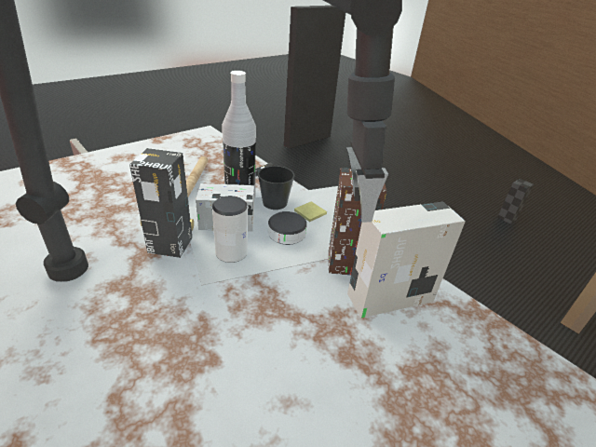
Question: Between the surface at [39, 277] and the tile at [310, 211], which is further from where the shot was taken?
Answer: The tile at [310, 211].

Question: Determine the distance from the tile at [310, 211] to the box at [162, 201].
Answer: Around 35.9 centimeters.

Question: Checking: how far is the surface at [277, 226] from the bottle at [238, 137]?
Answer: Around 21.6 centimeters.

